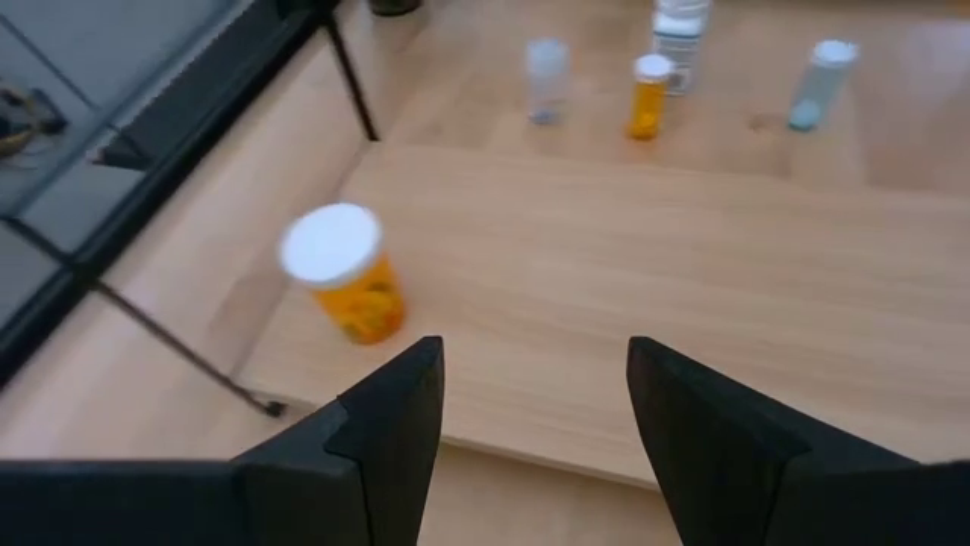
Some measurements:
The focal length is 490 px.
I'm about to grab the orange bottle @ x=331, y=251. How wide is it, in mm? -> 42mm or so.
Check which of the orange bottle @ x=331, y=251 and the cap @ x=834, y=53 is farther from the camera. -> The cap, it's more distant.
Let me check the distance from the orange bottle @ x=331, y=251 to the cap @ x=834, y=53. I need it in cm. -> It comes to 36.3cm.
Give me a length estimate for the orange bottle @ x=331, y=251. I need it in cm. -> About 7.4cm.
